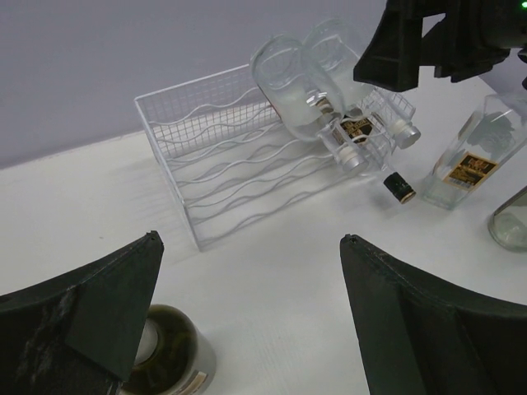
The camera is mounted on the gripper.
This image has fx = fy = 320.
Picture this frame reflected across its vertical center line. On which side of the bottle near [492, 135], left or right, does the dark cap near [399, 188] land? right
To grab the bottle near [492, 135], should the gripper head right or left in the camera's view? right
